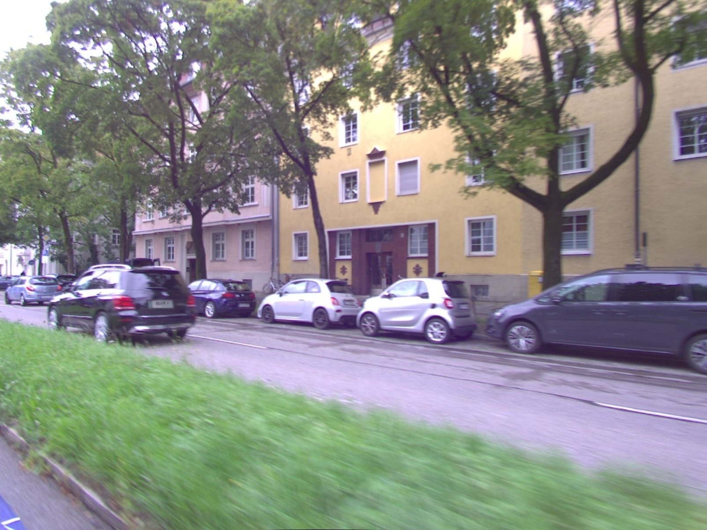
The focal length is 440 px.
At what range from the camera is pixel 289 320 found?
44.1 feet

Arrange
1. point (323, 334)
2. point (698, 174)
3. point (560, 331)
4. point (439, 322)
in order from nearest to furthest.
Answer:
point (560, 331) → point (439, 322) → point (323, 334) → point (698, 174)

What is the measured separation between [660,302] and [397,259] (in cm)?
1503

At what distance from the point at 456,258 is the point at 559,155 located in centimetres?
931

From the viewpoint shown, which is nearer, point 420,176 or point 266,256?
point 420,176

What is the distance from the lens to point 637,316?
8007 millimetres

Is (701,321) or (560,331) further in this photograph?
(560,331)

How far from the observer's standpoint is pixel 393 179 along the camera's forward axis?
22.5 meters

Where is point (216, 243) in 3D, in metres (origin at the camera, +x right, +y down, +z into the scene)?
(-10.17, -1.56, 31.96)

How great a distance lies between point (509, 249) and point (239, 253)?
59.3 feet

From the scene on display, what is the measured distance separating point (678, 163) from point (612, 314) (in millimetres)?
10744

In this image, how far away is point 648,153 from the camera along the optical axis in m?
16.3

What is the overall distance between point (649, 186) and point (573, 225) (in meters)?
2.76

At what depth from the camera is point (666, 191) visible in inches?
627

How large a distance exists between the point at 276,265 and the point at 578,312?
21.0m

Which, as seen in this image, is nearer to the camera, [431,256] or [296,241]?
[431,256]

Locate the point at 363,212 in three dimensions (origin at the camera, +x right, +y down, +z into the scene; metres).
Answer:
(0.50, -2.73, 23.60)

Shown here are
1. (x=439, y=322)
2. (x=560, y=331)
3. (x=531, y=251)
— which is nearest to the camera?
(x=560, y=331)

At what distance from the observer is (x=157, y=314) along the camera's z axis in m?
7.60

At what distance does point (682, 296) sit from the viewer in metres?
7.91

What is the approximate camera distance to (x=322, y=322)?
1287 centimetres

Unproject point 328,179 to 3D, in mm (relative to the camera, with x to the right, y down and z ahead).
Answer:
(-1451, -4780, 25113)

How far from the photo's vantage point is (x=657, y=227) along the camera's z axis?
1603cm
